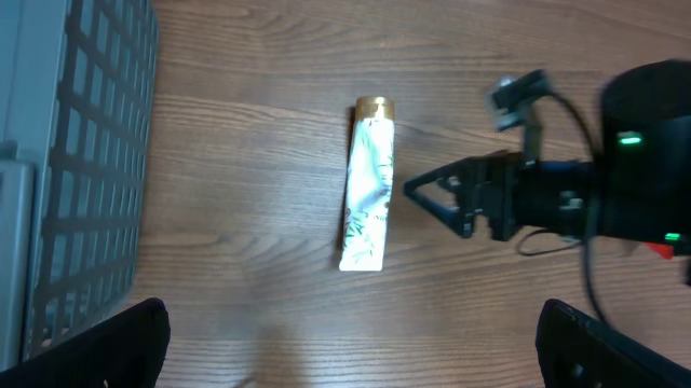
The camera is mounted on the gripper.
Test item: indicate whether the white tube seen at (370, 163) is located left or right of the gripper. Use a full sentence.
Relative to the end effector, the white tube seen at (370, 163) falls on the right.
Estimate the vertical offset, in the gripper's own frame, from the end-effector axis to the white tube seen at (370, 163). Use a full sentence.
In the gripper's frame, the vertical correction needed to align with the white tube seen at (370, 163) is 7.8 cm down.
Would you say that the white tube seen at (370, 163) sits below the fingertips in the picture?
No.
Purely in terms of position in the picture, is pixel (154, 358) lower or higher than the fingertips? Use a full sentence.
In the picture, pixel (154, 358) appears lower than the fingertips.
